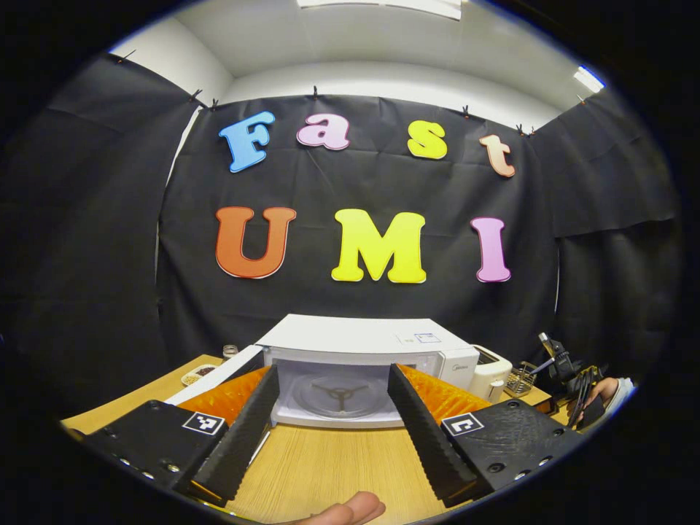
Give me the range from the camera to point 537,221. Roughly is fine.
~779 millimeters.

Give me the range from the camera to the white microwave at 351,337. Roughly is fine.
~425 millimeters.

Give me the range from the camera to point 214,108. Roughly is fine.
~759 millimeters.

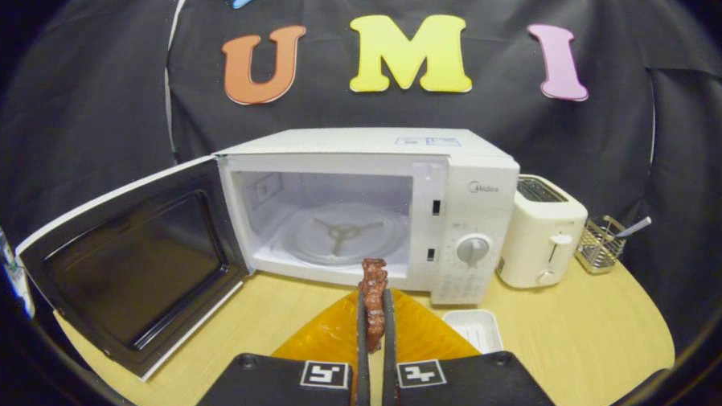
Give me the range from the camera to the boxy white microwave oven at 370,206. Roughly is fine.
~634 millimeters.

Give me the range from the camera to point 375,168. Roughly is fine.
~317 millimeters.

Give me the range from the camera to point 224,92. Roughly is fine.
~713 millimeters.

